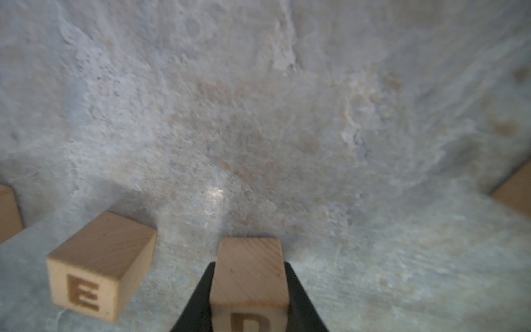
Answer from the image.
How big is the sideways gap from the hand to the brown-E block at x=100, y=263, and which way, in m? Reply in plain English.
Approximately 0.066 m left.
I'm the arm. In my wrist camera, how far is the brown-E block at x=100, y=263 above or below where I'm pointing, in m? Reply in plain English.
Moving 0.019 m up aligns it.
